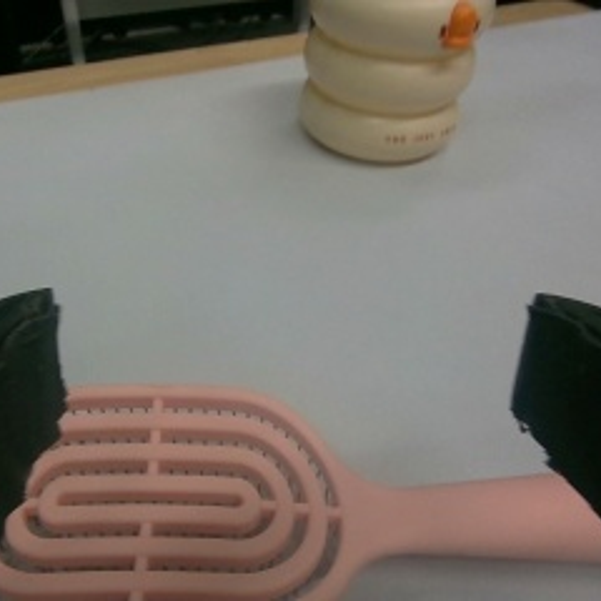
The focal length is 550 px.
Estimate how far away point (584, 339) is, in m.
0.079
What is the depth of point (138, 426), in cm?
16.7
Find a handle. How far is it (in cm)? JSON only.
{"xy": [509, 519], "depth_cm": 15.3}
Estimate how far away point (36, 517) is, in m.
0.154
